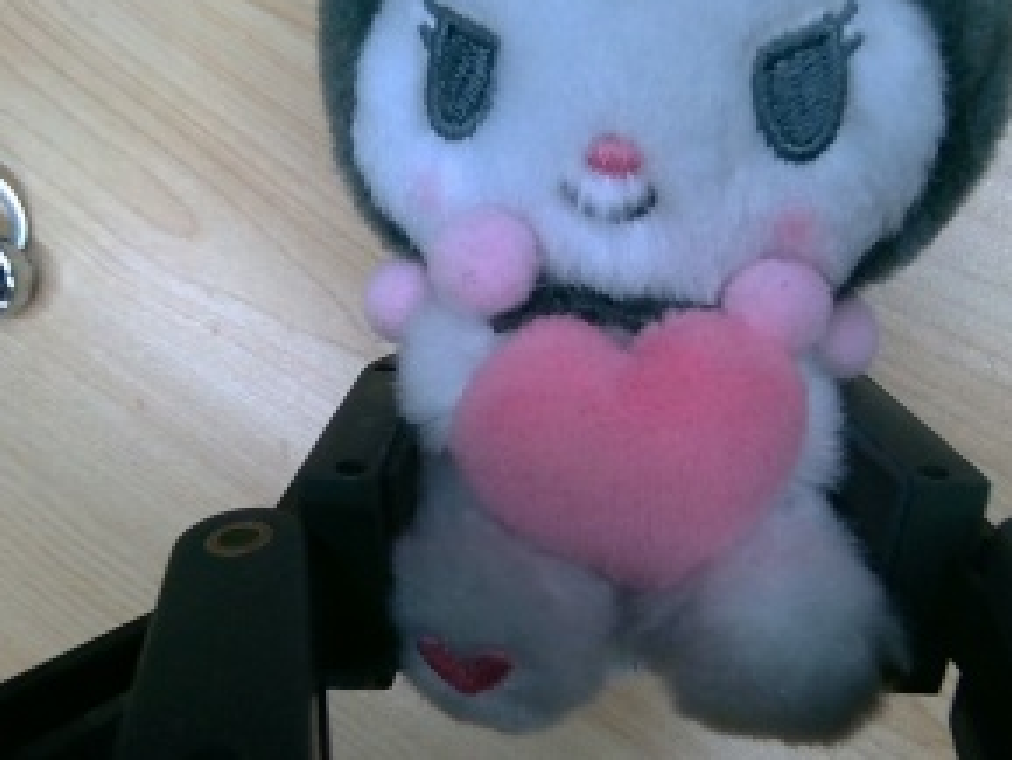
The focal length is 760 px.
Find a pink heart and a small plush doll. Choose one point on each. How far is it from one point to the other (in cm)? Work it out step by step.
Pink heart: pixel (625, 443), depth: about 5.5 cm
Small plush doll: pixel (663, 145), depth: about 5.8 cm
Offset in the image plane: about 2.3 cm
Depth offset = 5.8 - 5.5 = 0.3 cm
Total distance = sqrt(offset in the image plane^2 + depth offset^2) = sqrt(2.3^2 + 0.3^2) = 2.3 cm
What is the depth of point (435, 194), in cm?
6.4
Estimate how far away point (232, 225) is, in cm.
16.5
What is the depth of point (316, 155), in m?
0.162
